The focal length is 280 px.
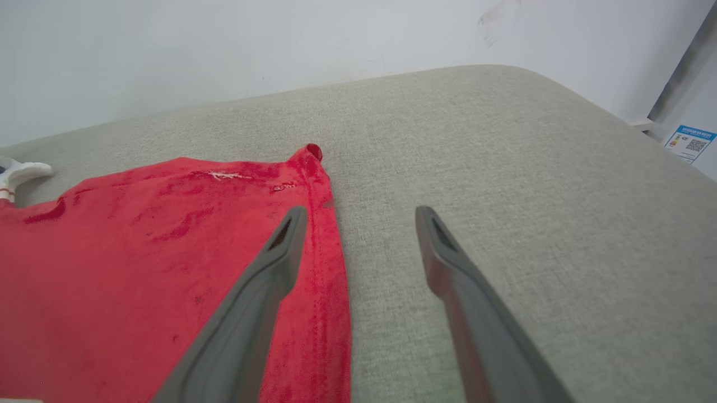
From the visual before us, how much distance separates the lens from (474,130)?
0.238m

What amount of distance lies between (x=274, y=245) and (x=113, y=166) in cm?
26.9

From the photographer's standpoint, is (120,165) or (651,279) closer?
(651,279)

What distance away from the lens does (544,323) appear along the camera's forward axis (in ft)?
0.415

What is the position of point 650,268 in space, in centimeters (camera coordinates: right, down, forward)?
(15.7, 3.7, 14.0)

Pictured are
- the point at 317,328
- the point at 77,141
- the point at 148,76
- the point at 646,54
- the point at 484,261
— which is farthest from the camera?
the point at 646,54

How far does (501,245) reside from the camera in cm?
15.5

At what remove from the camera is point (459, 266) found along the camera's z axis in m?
0.078

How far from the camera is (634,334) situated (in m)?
0.120

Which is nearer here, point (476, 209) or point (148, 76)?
point (476, 209)

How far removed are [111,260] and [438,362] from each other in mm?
192

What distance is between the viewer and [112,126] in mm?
345

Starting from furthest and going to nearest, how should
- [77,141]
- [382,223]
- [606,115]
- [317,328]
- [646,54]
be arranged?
[646,54]
[77,141]
[606,115]
[382,223]
[317,328]

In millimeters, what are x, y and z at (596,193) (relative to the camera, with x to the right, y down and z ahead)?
(159, -4, 178)

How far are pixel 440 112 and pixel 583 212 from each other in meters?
0.148

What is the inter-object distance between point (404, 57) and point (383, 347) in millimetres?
534

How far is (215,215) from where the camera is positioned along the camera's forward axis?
0.572 ft

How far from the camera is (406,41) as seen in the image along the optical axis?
0.509 metres

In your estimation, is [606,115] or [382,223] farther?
[606,115]

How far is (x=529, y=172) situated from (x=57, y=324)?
303 millimetres

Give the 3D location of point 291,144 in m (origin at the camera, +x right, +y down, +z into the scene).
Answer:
(-0.059, -0.049, 0.246)

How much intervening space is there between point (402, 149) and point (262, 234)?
0.128 m

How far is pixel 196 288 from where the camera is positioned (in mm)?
143
